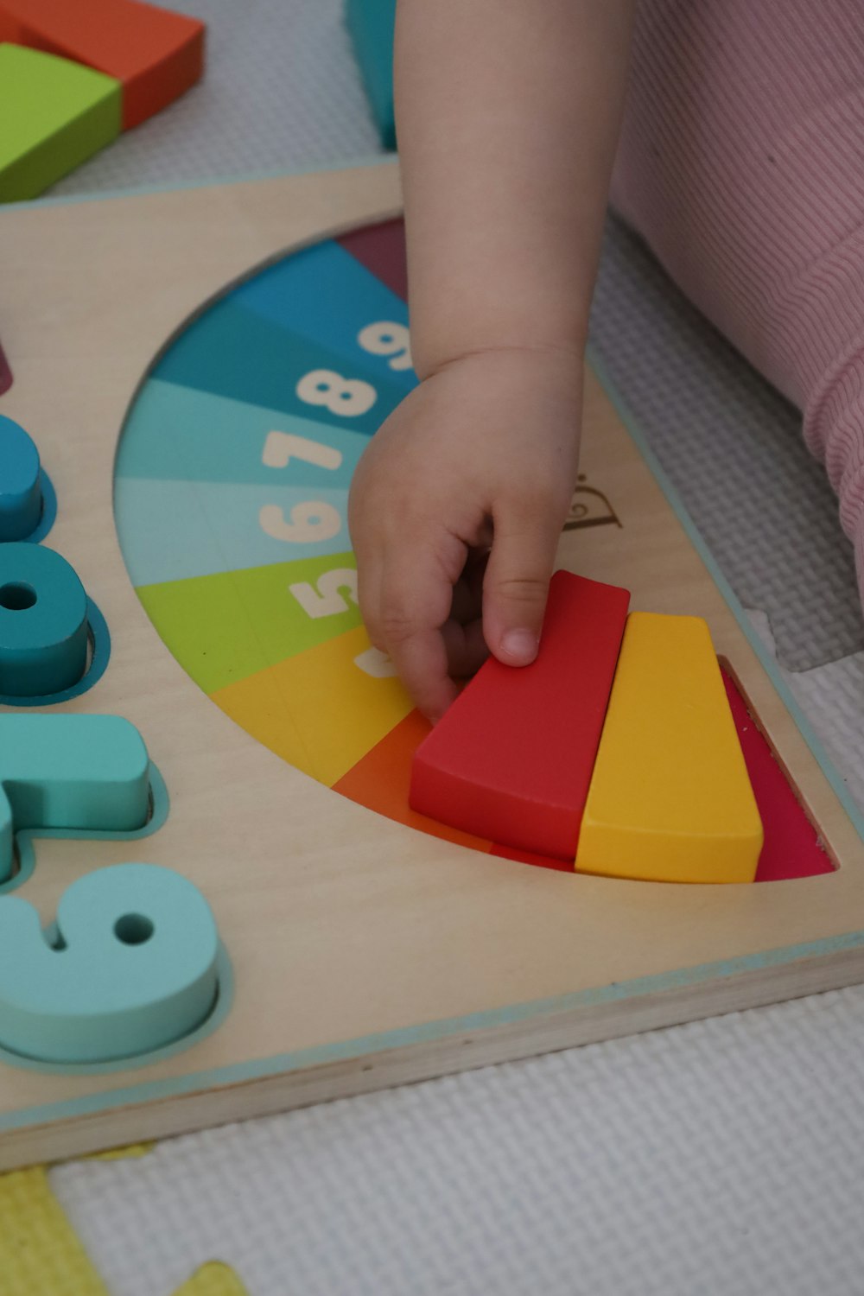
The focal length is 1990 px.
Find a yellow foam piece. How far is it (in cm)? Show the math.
Position in the image: (670, 765)
Edges: (662, 617), (677, 881)
Size in the image = sqrt((677 - 662)^2 + (881 - 617)^2) = 264 px
True size: about 7.3 cm
Distance from the camera = focal length * true size / size in the image = 1990 * 7.3 / 264 = 55.0 cm
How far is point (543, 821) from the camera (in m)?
0.54
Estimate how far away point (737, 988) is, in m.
0.54
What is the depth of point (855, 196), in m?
0.65
